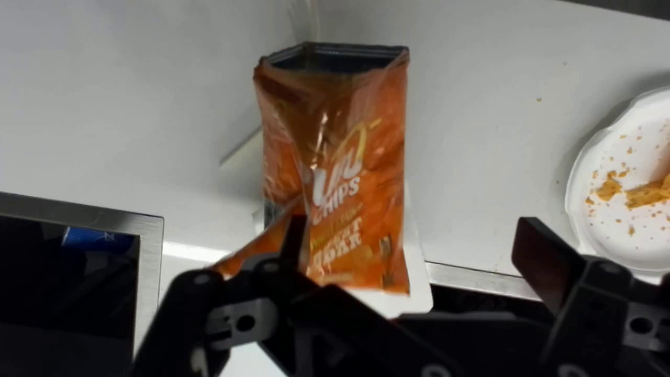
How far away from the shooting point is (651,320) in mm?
112

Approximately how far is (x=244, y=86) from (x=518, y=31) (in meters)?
0.196

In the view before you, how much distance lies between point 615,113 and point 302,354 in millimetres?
295

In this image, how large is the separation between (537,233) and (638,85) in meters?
0.213

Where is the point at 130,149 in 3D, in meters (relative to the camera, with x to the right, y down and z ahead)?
(-0.155, -0.030, 0.287)

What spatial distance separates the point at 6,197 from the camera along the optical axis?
0.966 ft

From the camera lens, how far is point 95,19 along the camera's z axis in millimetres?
266

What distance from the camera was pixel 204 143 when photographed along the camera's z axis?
286mm

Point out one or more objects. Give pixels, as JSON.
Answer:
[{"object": "pack", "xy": [356, 157]}]

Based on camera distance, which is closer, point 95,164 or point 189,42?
point 189,42

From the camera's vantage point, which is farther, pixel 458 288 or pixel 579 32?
pixel 458 288

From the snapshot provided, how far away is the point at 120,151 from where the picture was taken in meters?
0.287

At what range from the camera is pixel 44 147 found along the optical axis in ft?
0.941

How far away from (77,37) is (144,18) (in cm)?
5.1

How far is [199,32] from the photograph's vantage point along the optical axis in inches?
10.55

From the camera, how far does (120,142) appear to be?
0.286m

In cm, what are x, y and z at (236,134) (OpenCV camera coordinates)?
(-7.5, -4.1, 28.4)

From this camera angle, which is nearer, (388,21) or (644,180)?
(388,21)
